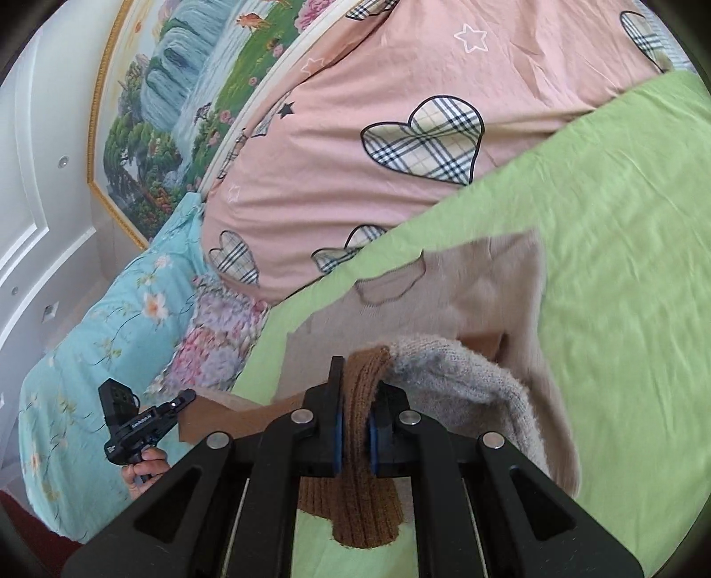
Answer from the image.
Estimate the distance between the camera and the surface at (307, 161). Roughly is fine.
I'd say 0.47 metres.
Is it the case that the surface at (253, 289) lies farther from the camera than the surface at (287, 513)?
Yes.
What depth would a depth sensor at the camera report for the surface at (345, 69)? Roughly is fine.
It's 0.39 metres away.
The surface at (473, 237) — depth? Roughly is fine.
0.37 metres.
